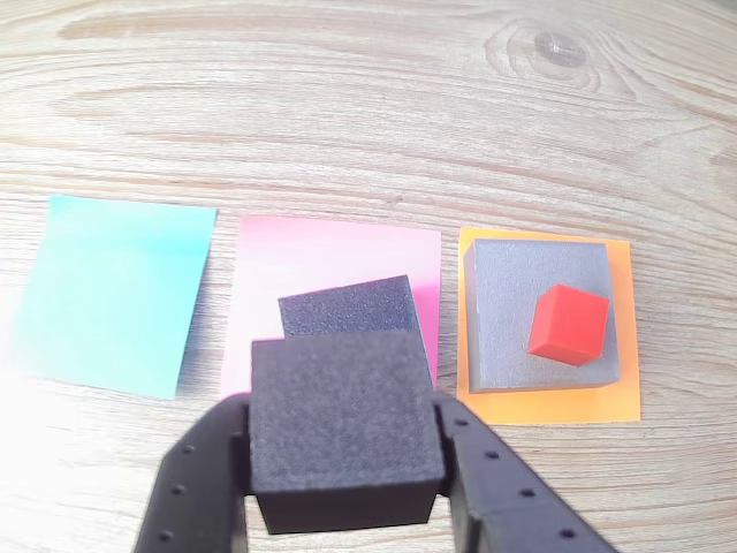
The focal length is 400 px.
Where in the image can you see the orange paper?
[553, 403]

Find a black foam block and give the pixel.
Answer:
(347,403)

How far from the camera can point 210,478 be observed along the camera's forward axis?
0.09m

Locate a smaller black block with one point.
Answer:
[347, 309]

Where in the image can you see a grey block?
(507,300)

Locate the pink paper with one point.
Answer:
(335, 255)

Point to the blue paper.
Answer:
(109, 294)
